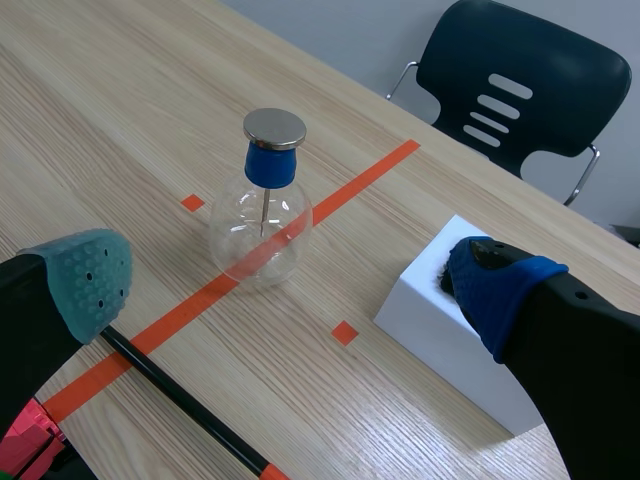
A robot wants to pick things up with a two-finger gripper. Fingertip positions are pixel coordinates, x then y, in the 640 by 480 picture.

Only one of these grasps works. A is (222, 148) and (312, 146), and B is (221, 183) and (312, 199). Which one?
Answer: A

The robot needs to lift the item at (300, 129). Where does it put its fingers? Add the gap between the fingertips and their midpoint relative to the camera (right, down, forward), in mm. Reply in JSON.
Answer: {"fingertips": [[228, 151], [313, 163]], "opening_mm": 67, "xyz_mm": [-43, -63, 311]}

